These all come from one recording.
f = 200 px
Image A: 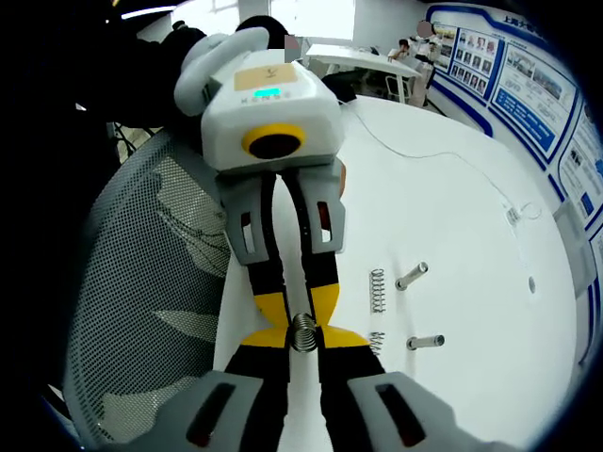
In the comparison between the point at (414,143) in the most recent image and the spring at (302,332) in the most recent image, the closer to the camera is the spring at (302,332) in the most recent image.
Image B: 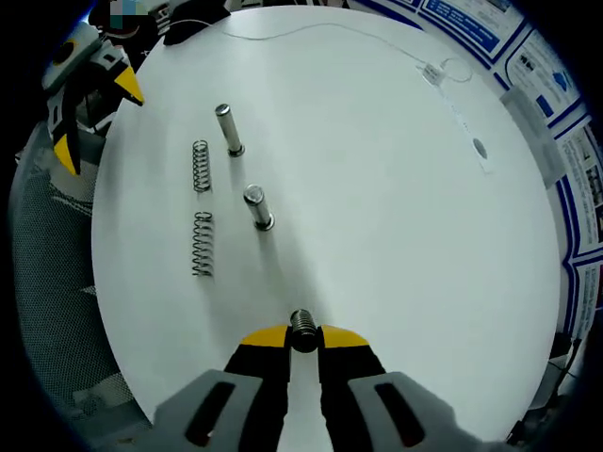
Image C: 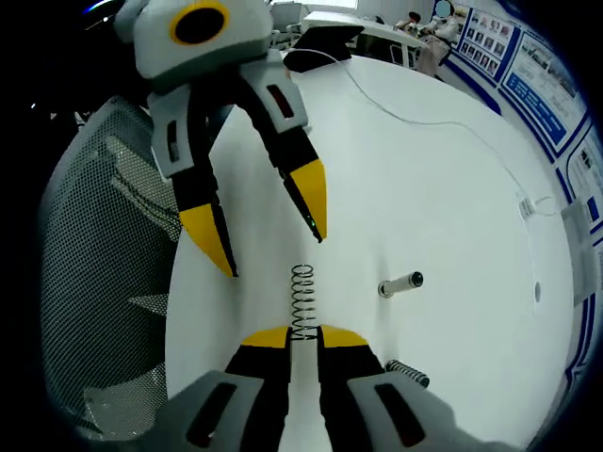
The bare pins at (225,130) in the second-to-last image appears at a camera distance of 133mm.
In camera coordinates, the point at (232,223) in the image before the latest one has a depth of 156mm.
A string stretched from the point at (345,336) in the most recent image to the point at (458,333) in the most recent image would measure 176mm.
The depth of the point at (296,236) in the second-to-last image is 159mm.
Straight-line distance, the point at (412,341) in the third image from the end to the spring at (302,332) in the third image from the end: 156mm.
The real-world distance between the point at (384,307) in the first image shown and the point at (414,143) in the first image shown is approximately 406mm.
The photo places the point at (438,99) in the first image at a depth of 2394mm.
